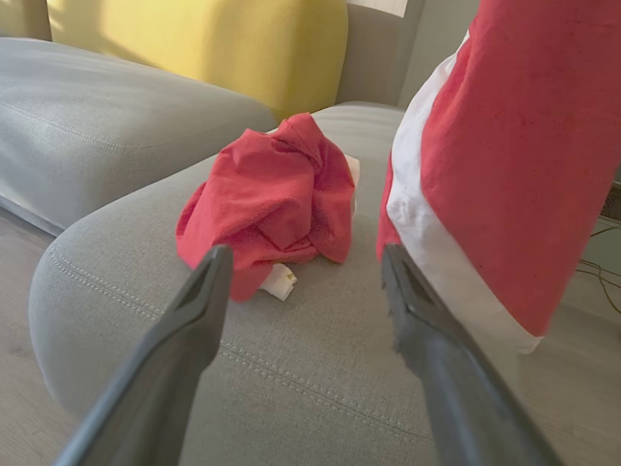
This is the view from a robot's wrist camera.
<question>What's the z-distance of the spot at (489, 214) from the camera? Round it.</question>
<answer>~21cm</answer>
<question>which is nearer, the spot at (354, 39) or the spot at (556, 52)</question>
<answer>The spot at (556, 52)</answer>
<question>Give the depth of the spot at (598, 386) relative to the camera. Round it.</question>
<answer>~81cm</answer>
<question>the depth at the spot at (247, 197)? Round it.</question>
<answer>~34cm</answer>
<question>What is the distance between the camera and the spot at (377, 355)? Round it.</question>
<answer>~33cm</answer>
